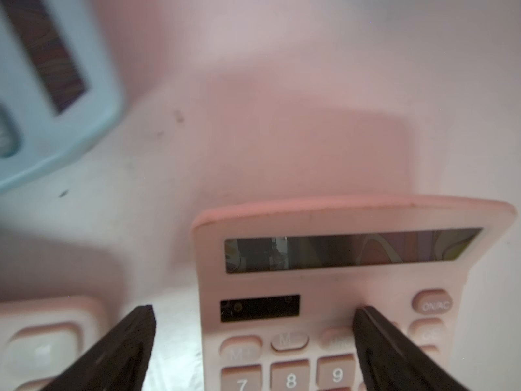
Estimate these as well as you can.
1. What side-to-side motion aligns the claw with the light blue calculator? I need it in millimeters. Format: JSON Count right as positive.
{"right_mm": -74}
2. I need the approach-axis distance from the fingertips to the light blue calculator. I need it in millimeters. Format: JSON
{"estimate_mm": 17}
3. In the camera's picture, would you move the gripper up or down to point at the light blue calculator? Format: JSON
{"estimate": "up"}
